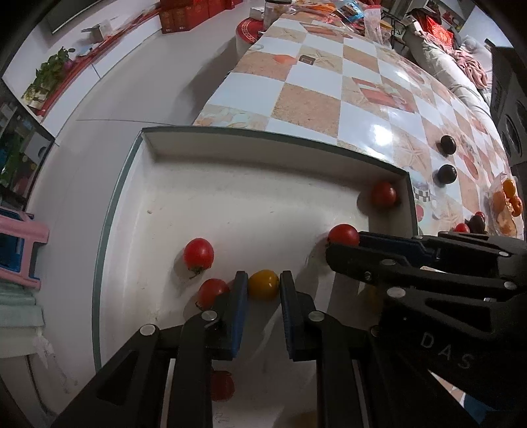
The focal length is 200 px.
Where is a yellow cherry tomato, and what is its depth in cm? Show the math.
Position in the image: (263, 284)
Edges: (263, 269), (263, 300)
Size in pixels = 300 − 269 = 31 px
Real size ≈ 1.9 cm
Depth = focal length × real size ÷ size in pixels = 200 × 1.9 ÷ 31 = 12.3 cm
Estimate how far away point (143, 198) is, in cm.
13.7
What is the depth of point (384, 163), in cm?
12.8
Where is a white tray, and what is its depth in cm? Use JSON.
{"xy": [263, 142], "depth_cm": 12.7}
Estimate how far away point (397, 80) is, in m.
0.218
